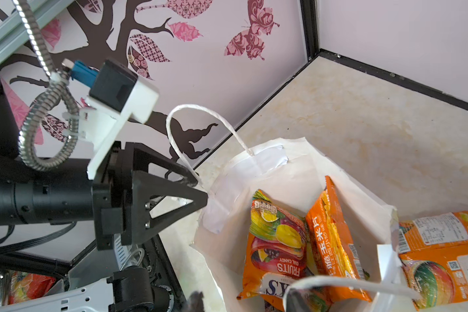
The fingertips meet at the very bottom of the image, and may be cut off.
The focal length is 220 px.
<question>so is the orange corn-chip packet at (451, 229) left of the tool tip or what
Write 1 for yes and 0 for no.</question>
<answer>0</answer>
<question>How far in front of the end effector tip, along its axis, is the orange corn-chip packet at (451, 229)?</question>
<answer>0.211 metres.</answer>
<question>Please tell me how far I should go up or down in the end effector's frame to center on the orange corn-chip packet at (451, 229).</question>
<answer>0.140 metres down.</answer>
